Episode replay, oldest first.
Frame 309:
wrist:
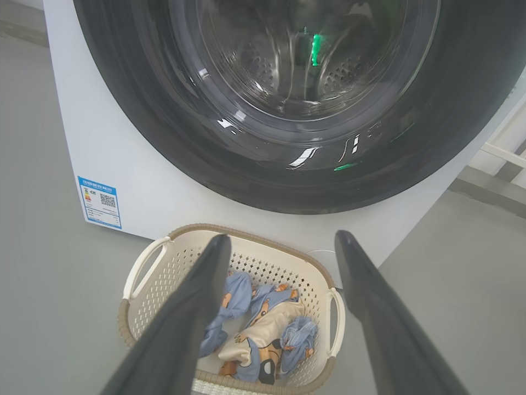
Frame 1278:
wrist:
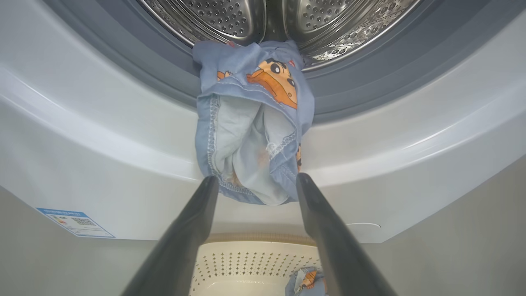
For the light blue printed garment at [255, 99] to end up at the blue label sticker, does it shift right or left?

Left

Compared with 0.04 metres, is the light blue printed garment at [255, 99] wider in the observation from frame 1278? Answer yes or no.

Yes

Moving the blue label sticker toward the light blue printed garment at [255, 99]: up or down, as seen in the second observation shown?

Up

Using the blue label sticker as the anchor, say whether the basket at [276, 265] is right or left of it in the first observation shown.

Right

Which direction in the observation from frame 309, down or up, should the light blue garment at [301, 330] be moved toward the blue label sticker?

Up

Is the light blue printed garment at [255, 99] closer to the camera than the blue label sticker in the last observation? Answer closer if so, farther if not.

Closer

